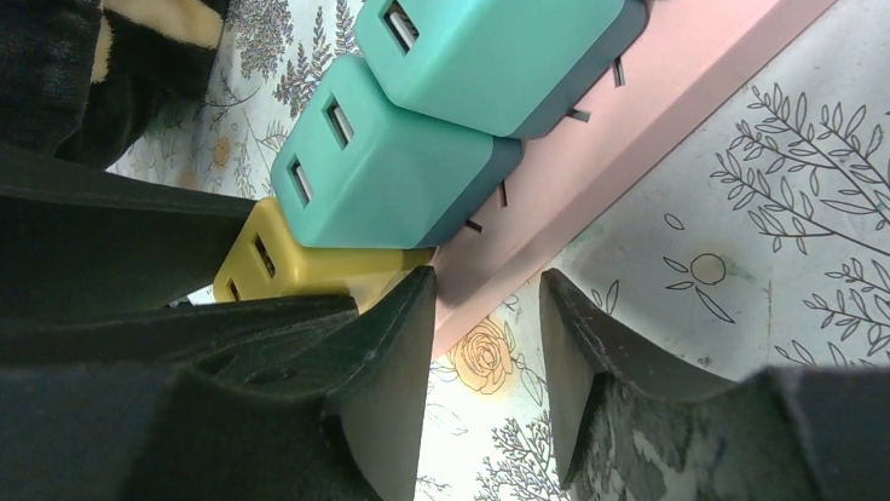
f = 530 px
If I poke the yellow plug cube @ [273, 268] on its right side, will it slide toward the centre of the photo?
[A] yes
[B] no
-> B
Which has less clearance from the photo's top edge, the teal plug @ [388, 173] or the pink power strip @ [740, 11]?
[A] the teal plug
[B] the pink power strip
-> B
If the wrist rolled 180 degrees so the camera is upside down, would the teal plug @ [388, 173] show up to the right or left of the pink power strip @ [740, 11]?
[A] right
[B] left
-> A
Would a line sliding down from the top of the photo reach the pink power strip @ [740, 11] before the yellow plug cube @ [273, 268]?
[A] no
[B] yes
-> B
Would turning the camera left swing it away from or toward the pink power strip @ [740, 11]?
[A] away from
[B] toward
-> A
